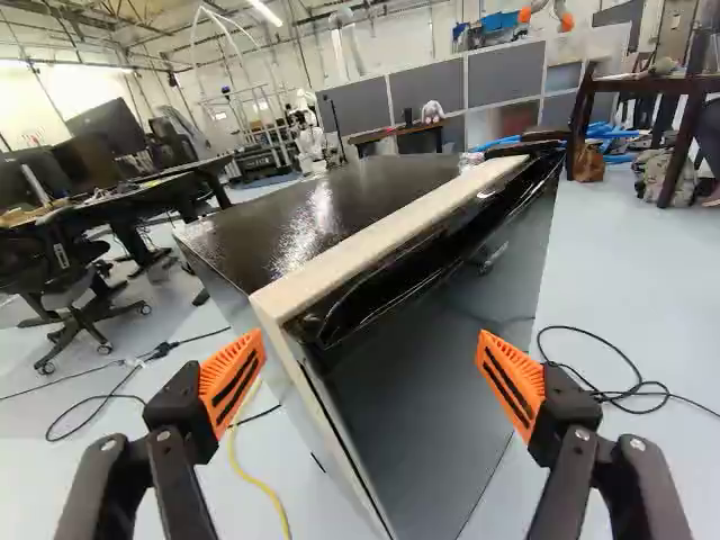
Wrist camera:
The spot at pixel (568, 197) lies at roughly 222.0 cm from the camera.
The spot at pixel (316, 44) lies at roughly 571.2 cm from the camera.
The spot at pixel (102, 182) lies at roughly 146.1 cm from the camera.
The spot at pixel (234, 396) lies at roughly 14.1 cm from the camera.
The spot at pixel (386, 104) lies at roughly 306.4 cm from the camera.
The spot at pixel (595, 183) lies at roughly 236.0 cm from the camera.
